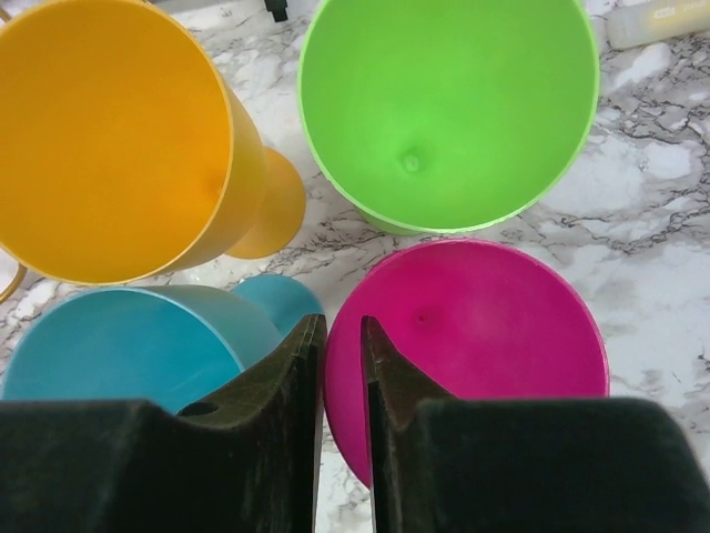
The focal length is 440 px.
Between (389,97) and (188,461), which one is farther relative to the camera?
(389,97)

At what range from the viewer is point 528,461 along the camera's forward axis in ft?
0.098

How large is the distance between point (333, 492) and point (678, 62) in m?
0.364

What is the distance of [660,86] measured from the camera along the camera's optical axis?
27.8cm

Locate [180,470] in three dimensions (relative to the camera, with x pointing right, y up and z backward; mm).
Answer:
(-16, -18, -39)

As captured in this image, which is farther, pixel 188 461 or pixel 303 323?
pixel 303 323

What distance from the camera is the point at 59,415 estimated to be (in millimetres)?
33

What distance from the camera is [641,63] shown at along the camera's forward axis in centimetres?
27.8

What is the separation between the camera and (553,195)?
0.930ft

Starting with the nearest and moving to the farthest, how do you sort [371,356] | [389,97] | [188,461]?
[188,461] → [371,356] → [389,97]

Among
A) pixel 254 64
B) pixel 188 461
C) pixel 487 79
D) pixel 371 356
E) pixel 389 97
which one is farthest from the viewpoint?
pixel 254 64

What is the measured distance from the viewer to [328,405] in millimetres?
132

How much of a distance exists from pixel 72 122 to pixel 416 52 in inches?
5.09

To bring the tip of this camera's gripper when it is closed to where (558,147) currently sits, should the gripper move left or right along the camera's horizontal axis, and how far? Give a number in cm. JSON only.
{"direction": "right", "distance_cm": 6.7}

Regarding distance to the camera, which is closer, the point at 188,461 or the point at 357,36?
the point at 188,461

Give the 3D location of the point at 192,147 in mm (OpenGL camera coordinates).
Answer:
(-79, 58, -207)

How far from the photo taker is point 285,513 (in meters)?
0.072

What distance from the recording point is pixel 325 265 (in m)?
0.290

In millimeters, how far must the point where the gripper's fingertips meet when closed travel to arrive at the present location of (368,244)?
144

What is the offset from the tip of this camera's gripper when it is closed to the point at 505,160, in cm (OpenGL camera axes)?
(6.2, 6.1, -1.7)

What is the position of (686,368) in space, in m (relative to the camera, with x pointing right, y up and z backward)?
(0.219, -0.066, -0.286)

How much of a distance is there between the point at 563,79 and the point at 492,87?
0.040 meters

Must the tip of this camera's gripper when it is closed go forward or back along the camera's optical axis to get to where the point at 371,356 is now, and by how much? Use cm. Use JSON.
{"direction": "back", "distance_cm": 4.7}

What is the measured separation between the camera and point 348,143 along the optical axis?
178 mm

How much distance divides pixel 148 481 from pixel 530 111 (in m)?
0.159

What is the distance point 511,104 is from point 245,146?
9.9cm

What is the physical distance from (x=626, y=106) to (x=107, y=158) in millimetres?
301
